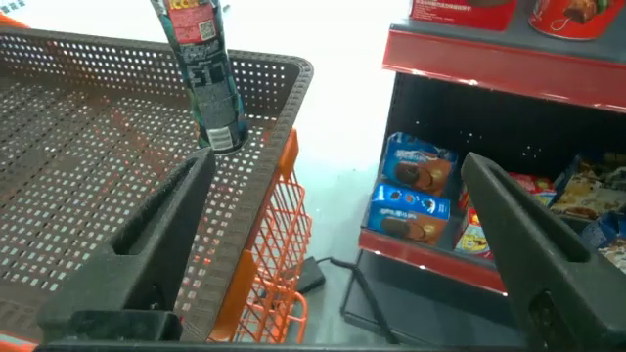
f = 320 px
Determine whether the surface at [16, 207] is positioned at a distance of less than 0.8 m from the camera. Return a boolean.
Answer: True
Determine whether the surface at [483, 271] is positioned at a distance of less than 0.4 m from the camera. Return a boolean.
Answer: False
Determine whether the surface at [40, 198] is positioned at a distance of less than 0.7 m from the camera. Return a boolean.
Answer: True
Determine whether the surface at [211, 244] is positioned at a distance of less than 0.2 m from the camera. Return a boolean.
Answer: False
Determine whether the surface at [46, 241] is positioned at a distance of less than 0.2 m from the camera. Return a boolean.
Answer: False
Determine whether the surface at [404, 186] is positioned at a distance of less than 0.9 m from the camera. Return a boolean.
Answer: True
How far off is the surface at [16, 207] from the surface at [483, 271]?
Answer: Around 0.72 m.
